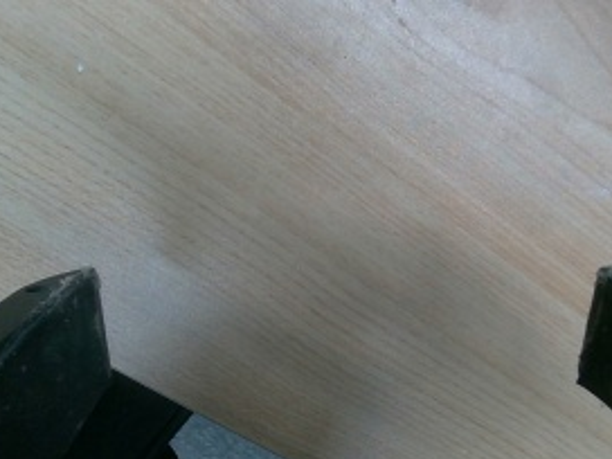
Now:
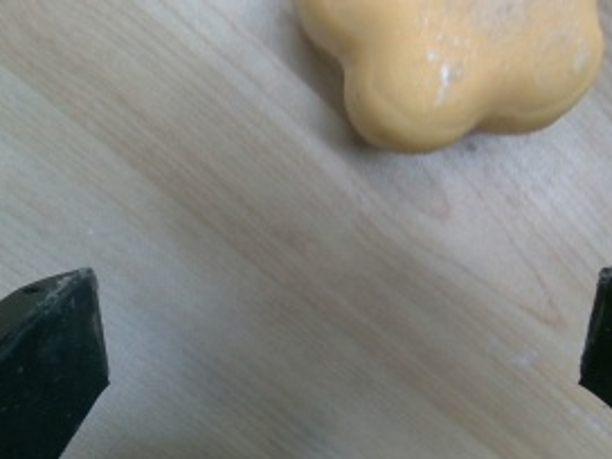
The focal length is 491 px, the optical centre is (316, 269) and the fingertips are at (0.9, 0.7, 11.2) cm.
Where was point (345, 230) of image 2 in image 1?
[379, 38]
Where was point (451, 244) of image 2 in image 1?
[508, 46]
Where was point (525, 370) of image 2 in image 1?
[605, 202]
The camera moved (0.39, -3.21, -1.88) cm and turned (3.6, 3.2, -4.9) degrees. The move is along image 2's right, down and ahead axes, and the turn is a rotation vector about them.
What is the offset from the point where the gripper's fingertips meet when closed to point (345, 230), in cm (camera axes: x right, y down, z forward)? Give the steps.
Same point in image 1: (379, 38)
Lens distortion: small
With the camera's turn undone = (379, 38) rotated by (-3.6, -3.2, 4.9) degrees = (368, 81)
Parallax in y = 81 - 230 = -149 px
Pixels from centre = 81 - 269 = -188 px
Depth = (focal length * move down - pixels from centre * move ahead) / parallax = (491 * (-3.21) - (-188) * (-1.88)) / (-149) = (-1576.11 - 353.44) / (-149) = -1929.55 / (-149) = 12.9 cm
Right of the camera = (x - centre x) * depth / focal length = (345 - 316) * 12.9 / 491 = 0.8 cm
Down from the camera = (y - centre y) * depth / focal length = (230 - 269) * 12.9 / 491 = -1.0 cm
From the fingertips = (right, down, depth) - fingertips = (0.8, -1.0, 12.9) - (0.9, 0.7, 11.2) = (-0.1, -1.7, 1.7) cm
Between the fingers? no
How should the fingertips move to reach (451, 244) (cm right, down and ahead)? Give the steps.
Same point in image 1: (508, 46)
Lens distortion: small
With the camera's turn undone = (508, 46) rotated by (-3.6, -3.2, 4.9) degrees = (489, 101)
Parallax in y = 101 - 244 = -143 px
Pixels from centre = 101 - 269 = -168 px
Depth = (focal length * move down - pixels from centre * move ahead) / parallax = (491 * (-3.21) - (-168) * (-1.88)) / (-143) = (-1576.11 - 315.84) / (-143) = -1891.95 / (-143) = 13.2 cm
Right of the camera = (x - centre x) * depth / focal length = (451 - 316) * 13.2 / 491 = 3.6 cm
Down from the camera = (y - centre y) * depth / focal length = (244 - 269) * 13.2 / 491 = -0.7 cm
From the fingertips = (right, down, depth) - fingertips = (3.6, -0.7, 13.2) - (0.9, 0.7, 11.2) = (2.7, -1.4, 2.0) cm
Between the fingers? no
